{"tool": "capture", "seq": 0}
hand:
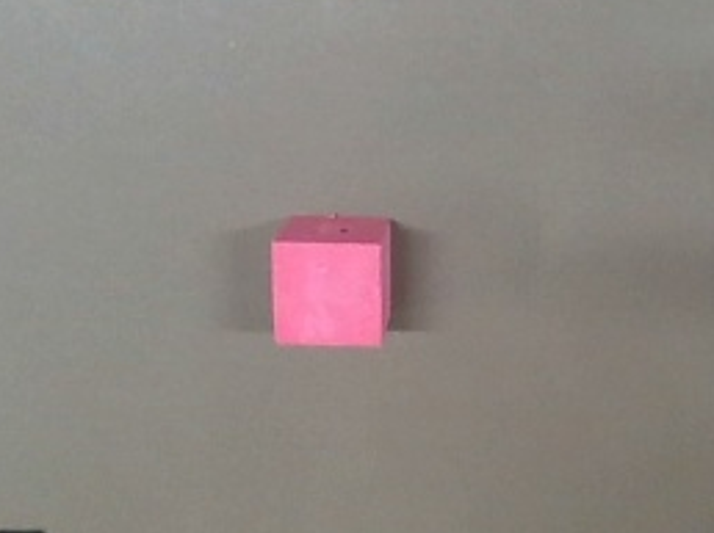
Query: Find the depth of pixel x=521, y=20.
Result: 23.4 inches
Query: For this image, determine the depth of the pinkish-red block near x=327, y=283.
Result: 23.2 inches
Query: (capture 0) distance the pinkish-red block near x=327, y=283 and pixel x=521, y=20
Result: 7.2 inches
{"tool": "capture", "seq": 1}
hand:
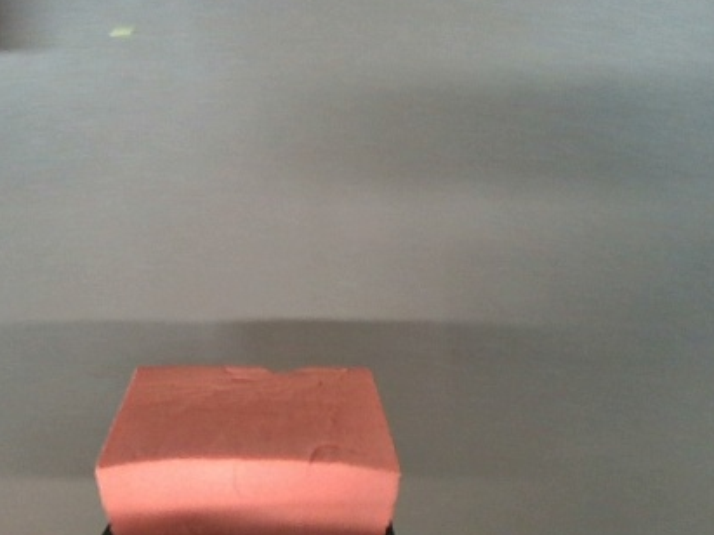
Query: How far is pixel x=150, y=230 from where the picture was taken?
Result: 8.9 inches
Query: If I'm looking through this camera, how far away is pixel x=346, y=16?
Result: 8.4 inches
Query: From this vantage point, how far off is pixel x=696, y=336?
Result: 9.8 inches
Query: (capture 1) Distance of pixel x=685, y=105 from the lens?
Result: 9.0 inches
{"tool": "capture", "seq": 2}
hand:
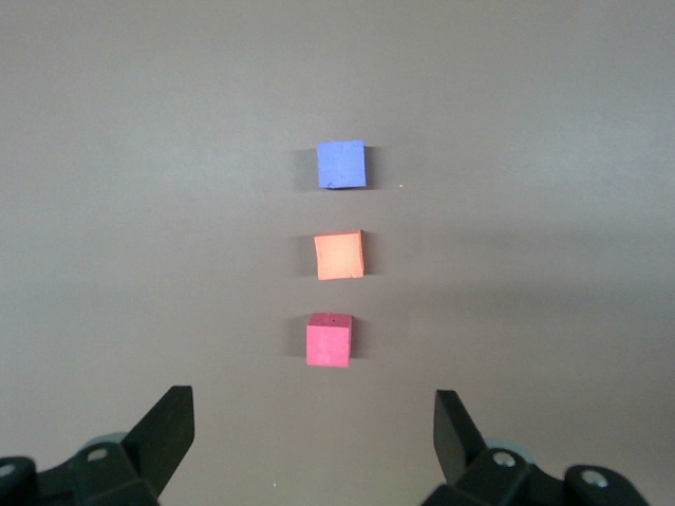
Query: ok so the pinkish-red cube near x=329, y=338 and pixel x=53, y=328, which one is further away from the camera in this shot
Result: pixel x=53, y=328
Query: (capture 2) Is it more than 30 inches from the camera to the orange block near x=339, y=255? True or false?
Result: false
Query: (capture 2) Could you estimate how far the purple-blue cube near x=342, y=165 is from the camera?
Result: 21.1 inches
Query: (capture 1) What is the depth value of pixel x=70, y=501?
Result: 9.8 inches
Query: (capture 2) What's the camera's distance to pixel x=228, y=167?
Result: 23.9 inches
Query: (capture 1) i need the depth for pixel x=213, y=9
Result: 8.2 inches
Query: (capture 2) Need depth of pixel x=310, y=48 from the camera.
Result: 22.5 inches
